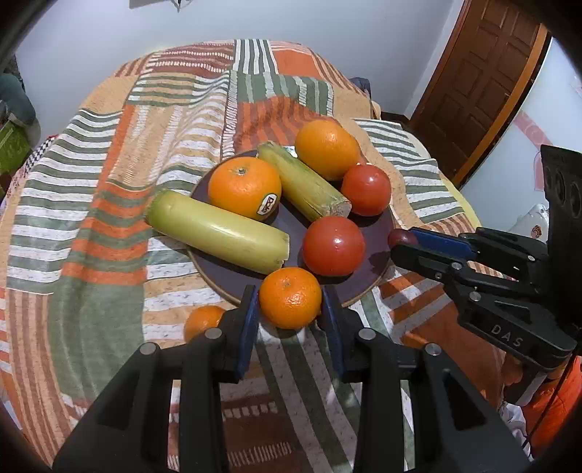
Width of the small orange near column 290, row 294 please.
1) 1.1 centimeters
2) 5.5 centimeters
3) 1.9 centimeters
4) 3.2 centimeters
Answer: 4) 3.2 centimeters
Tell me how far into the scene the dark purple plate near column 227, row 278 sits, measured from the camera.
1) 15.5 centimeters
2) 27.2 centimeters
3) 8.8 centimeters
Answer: 1) 15.5 centimeters
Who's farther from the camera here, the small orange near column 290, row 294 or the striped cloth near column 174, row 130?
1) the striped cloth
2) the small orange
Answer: 1) the striped cloth
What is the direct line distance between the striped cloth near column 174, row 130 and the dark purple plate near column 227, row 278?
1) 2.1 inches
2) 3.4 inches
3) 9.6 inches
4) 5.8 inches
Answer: 3) 9.6 inches
